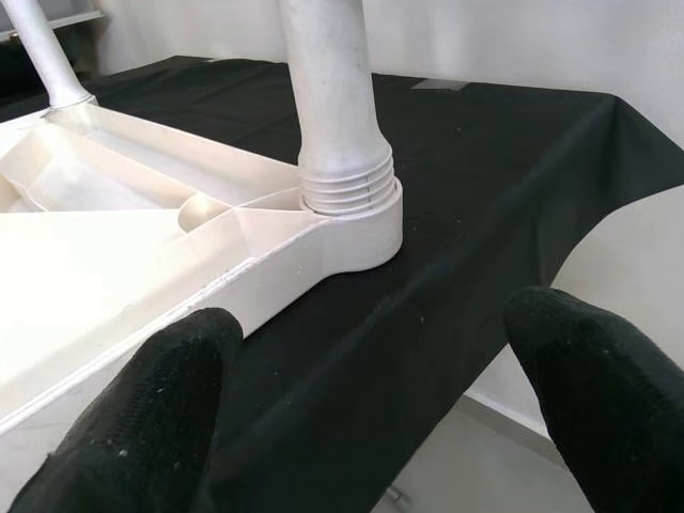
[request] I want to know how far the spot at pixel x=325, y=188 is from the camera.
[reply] About 224 mm from the camera.
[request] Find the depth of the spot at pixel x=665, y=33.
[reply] Maybe 392 mm.
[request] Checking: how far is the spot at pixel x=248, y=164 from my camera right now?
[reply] Somewhere near 322 mm.
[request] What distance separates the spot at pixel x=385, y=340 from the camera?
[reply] It's roughly 226 mm from the lens.
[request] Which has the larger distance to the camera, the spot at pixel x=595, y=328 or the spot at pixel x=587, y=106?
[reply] The more distant is the spot at pixel x=587, y=106.
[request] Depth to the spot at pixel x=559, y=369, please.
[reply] The spot at pixel x=559, y=369 sits about 80 mm away.
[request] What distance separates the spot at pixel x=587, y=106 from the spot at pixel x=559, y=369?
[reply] That's roughly 423 mm.
